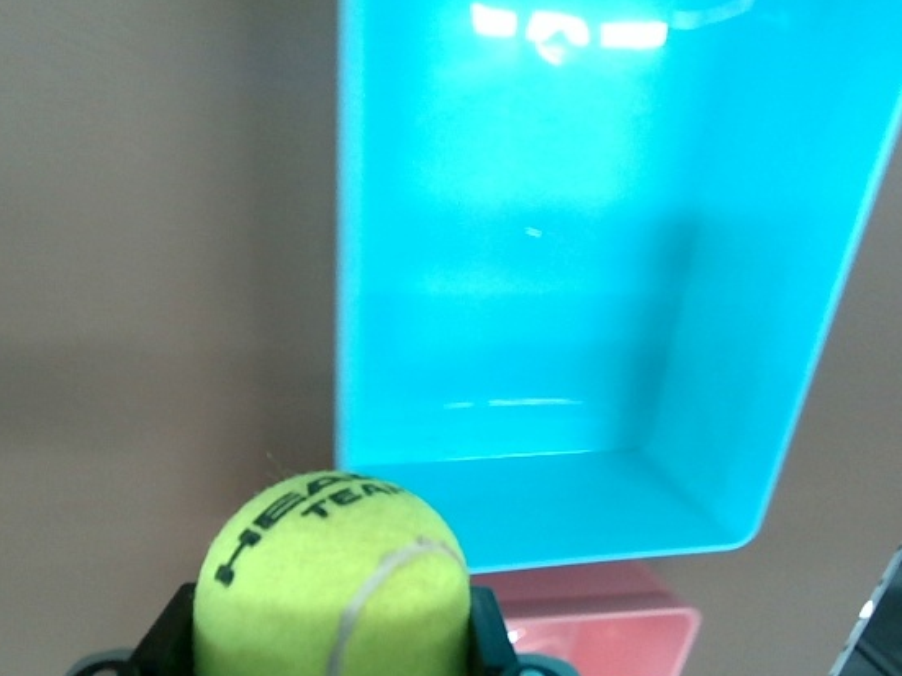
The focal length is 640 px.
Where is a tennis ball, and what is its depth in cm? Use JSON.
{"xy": [333, 603], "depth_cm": 12.5}
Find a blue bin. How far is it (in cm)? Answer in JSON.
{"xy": [604, 193], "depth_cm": 37.9}
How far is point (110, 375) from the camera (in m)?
0.366
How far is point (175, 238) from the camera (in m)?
0.342
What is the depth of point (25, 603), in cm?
41.8
